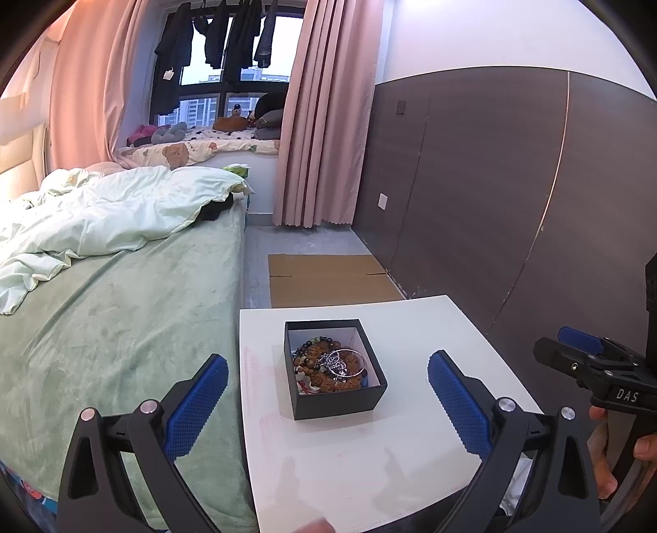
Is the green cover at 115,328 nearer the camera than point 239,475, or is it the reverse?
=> Point 239,475
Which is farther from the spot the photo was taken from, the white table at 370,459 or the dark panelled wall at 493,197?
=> The dark panelled wall
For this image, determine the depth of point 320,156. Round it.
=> About 155 centimetres
